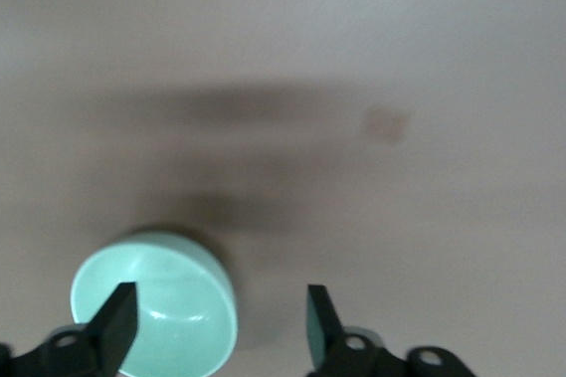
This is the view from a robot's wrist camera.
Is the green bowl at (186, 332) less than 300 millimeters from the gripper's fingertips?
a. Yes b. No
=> a.
